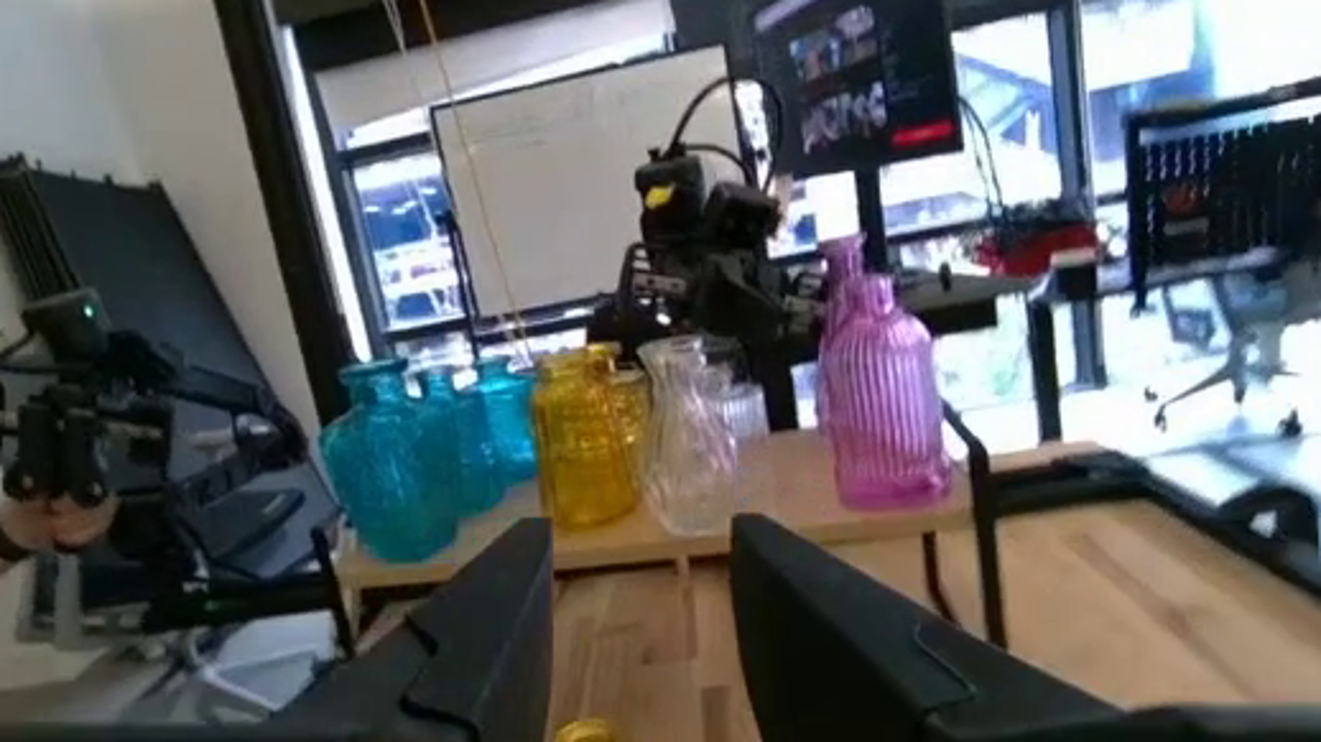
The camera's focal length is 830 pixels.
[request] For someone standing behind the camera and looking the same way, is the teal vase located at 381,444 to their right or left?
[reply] Left.
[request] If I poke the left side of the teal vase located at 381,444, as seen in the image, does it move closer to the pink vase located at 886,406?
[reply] Yes.
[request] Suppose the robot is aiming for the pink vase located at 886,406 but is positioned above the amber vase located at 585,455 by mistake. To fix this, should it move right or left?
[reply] Right.
